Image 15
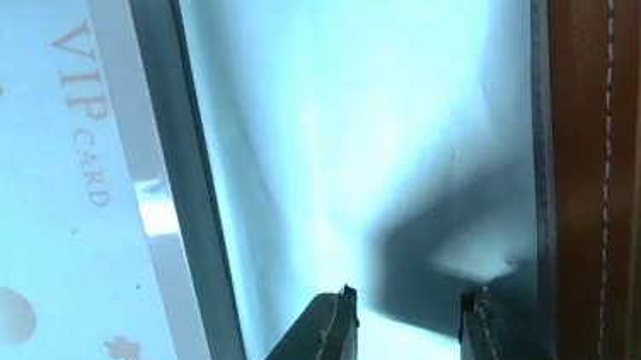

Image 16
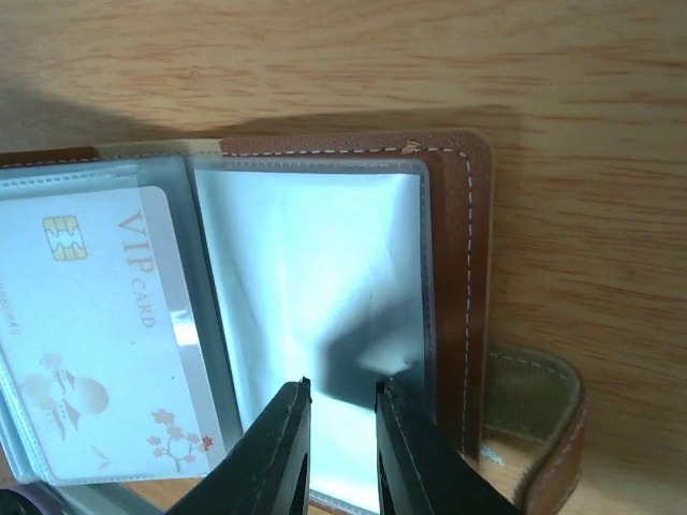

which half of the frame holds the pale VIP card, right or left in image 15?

Left

